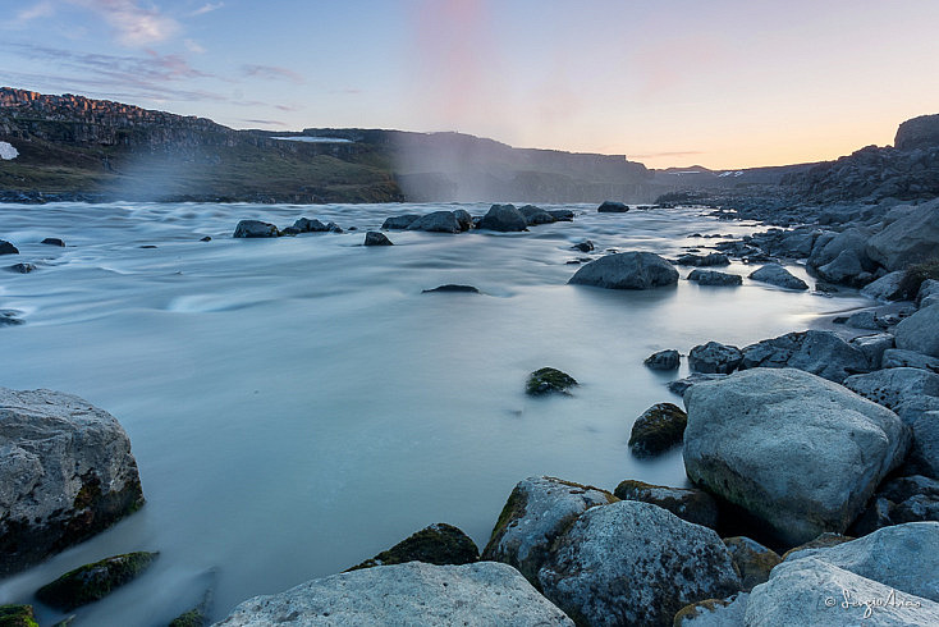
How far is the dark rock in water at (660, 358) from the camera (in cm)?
519.5
